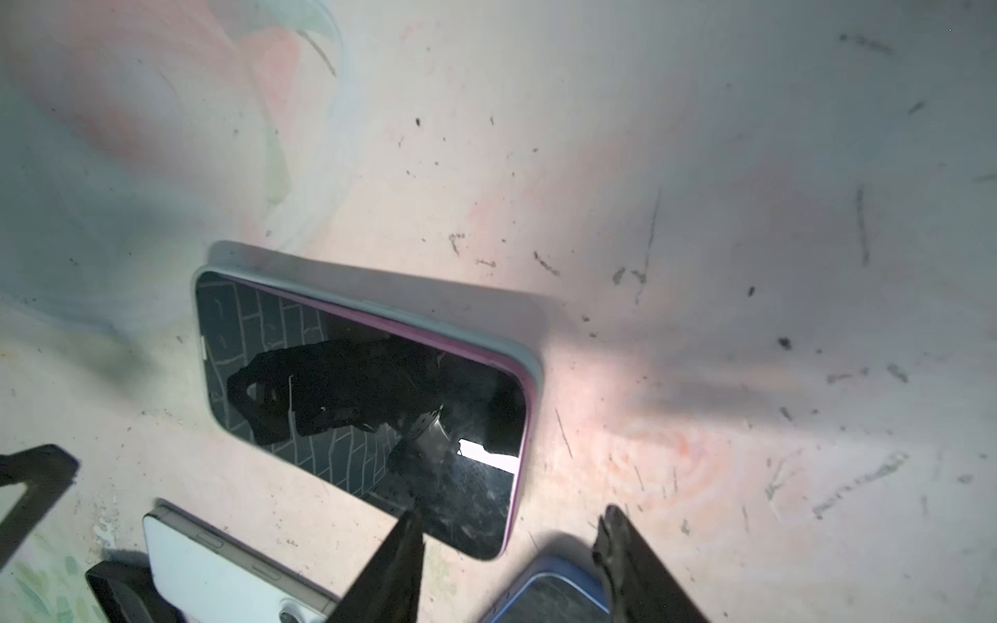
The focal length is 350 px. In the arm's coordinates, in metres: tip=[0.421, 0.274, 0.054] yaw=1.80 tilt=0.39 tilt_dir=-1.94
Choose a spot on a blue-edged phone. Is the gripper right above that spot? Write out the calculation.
Blue-edged phone: pixel (555, 592)
Where the gripper would land: (534, 449)
Error right in the image ≈ 0.011 m
Error up in the image ≈ -0.051 m
Image right, in the arm's axes = (cos(yaw), sin(yaw)) = (cos(1.80), sin(1.80)) = (-0.227, 0.974)
Image up, in the arm's axes = (-sin(yaw), cos(yaw)) = (-0.974, -0.227)
Move = error right · image right + error up · image up = 0.011 · (-0.227, 0.974) + (-0.051) · (-0.974, -0.227) = (0.047, 0.022) m
Goal = tip + move = (0.421, 0.274) + (0.047, 0.022) = (0.468, 0.296) m
Distance to move = √(0.047² + 0.022²) = 0.052 m
Lined up (within 0.02 m)? 0.052 ≥ 0.02, so no
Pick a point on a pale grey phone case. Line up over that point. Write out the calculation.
Pale grey phone case: pixel (377, 310)
Where the gripper would land: (534, 449)
Error right in the image ≈ -0.062 m
Error up in the image ≈ 0.044 m
Image right, in the arm's axes = (cos(yaw), sin(yaw)) = (cos(1.80), sin(1.80)) = (-0.227, 0.974)
Image up, in the arm's axes = (-sin(yaw), cos(yaw)) = (-0.974, -0.227)
Move = error right · image right + error up · image up = -0.062 · (-0.227, 0.974) + 0.044 · (-0.974, -0.227) = (-0.029, -0.070) m
Goal = tip + move = (0.421, 0.274) + (-0.029, -0.070) = (0.392, 0.204) m
Distance to move = √((-0.029)² + (-0.070)²) = 0.076 m
Lined up before moving (within 0.02 m)? 0.076 ≥ 0.02, so no
